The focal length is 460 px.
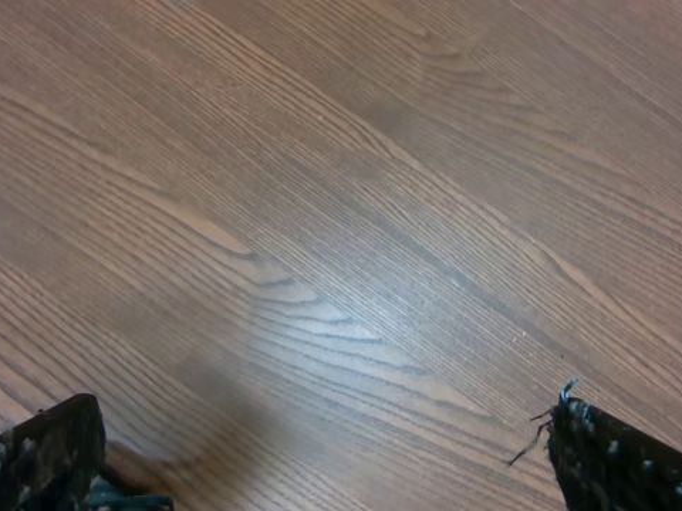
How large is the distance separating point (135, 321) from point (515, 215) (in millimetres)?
354

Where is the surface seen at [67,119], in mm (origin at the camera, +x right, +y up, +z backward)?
(-234, 116, -386)

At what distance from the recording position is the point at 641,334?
1.465ft

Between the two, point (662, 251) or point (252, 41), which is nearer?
point (252, 41)

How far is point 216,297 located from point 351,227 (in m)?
0.13

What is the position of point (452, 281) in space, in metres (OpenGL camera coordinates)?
(0.101, -0.024, -0.422)

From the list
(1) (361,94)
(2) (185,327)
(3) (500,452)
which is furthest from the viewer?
(1) (361,94)

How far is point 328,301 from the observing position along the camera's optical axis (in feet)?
1.31

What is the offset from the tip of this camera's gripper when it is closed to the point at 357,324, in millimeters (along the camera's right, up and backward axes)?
(17, -26, -305)

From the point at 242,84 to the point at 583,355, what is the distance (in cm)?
40.3

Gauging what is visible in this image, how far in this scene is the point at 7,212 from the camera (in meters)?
0.37

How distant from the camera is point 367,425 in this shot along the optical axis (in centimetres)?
38.8

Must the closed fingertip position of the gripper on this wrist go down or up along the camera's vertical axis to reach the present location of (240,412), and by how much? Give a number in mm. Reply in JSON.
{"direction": "down", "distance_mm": 93}

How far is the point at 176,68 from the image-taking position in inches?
16.21

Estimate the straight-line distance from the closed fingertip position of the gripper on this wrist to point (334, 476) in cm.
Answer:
31.7

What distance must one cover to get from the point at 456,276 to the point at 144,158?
0.29 meters

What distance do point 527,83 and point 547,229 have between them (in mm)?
154

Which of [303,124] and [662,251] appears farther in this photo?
[662,251]

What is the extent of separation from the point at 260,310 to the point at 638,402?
14.19 inches

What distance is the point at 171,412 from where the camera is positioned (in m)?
0.36

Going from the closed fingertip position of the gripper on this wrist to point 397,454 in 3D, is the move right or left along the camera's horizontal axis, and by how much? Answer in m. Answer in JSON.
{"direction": "right", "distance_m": 0.050}

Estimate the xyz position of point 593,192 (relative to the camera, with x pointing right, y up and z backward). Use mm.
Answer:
(252, 63, -465)

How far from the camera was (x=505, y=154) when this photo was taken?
0.46m

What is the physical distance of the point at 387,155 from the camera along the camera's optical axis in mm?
433

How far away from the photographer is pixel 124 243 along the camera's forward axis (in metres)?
0.38

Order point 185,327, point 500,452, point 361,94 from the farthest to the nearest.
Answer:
point 361,94, point 500,452, point 185,327

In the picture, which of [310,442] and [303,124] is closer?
[310,442]
